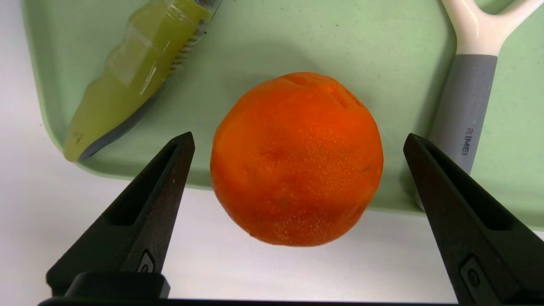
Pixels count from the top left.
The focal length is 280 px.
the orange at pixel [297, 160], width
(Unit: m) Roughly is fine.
Approx. 0.06 m.
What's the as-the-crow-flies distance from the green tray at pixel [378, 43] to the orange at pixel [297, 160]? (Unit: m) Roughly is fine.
Approx. 0.09 m.
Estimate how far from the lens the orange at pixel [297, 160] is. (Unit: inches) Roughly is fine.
Approx. 4 in.
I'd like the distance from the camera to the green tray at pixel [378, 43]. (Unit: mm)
Approx. 145 mm.
